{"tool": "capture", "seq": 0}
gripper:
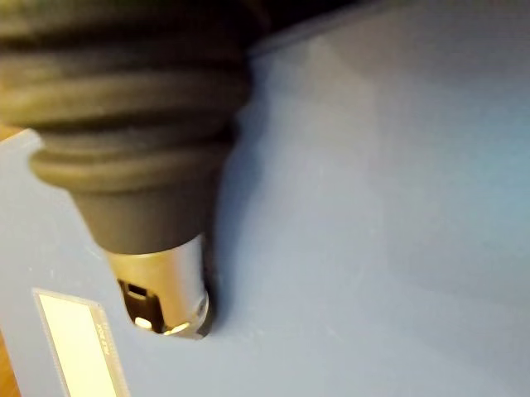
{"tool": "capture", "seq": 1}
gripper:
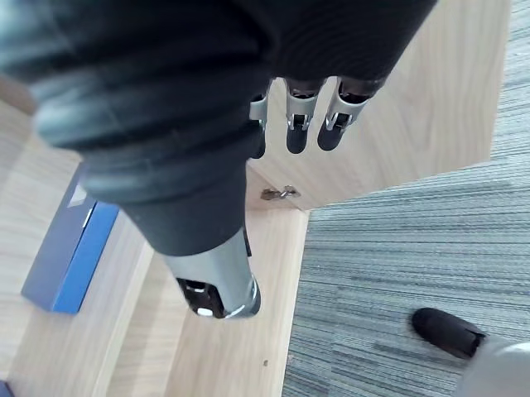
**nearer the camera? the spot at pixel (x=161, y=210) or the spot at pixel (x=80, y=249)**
the spot at pixel (x=161, y=210)

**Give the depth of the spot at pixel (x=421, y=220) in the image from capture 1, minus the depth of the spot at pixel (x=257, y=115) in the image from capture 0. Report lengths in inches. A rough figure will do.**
20 in

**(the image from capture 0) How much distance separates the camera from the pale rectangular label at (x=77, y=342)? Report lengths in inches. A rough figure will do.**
7 in

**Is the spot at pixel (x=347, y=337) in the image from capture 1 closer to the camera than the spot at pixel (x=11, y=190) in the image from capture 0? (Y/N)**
N

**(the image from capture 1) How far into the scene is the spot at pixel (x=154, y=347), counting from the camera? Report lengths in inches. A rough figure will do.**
24 in

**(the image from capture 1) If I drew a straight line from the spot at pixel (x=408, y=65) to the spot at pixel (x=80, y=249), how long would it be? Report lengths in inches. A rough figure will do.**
22 in

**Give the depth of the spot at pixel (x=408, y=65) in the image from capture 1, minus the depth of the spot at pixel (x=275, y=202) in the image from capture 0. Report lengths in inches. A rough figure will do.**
10 in

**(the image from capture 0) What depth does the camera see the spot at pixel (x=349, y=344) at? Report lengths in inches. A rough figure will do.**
3 in

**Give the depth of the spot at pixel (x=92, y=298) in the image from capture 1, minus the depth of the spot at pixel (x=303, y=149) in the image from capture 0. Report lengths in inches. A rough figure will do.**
13 in

